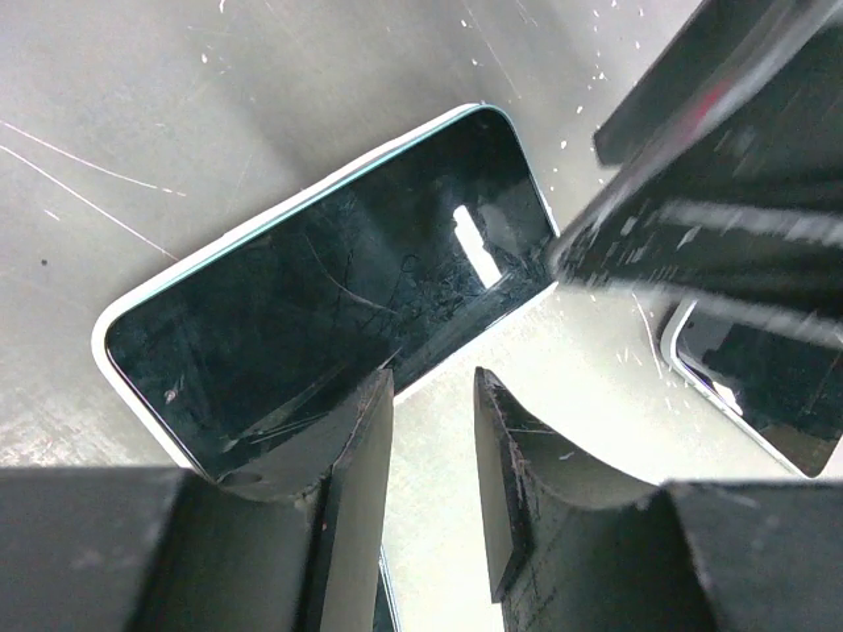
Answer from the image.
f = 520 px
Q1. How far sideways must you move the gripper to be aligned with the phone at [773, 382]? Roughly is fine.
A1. 17 centimeters to the right.

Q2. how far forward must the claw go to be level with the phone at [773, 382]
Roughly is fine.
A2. Roughly 6 centimeters.

